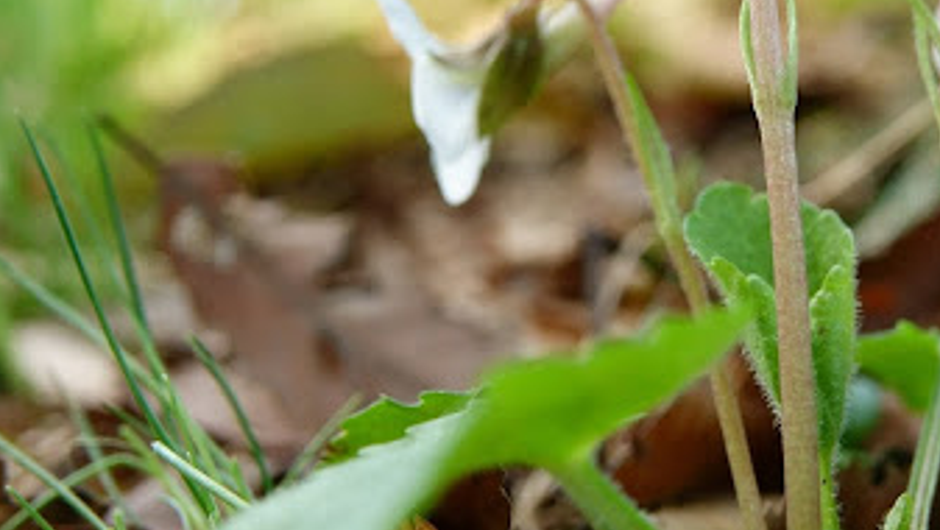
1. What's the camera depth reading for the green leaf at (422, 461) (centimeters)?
10 cm
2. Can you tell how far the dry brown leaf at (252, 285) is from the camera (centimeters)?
20 cm
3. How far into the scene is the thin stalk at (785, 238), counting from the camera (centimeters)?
12 cm
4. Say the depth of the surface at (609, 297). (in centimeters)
22 cm
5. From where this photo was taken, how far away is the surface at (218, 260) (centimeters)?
21 cm
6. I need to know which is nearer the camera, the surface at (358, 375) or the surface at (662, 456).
The surface at (662, 456)
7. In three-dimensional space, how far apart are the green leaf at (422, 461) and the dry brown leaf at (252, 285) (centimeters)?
11 cm
